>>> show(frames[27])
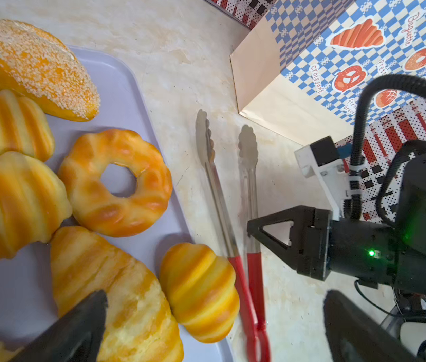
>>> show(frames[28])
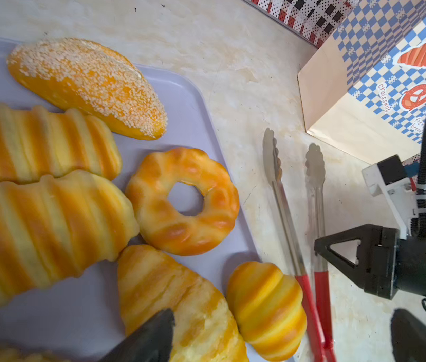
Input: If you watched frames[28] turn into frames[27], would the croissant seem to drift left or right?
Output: left
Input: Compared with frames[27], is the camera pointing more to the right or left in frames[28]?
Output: left
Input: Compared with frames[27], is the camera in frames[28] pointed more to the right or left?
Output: left
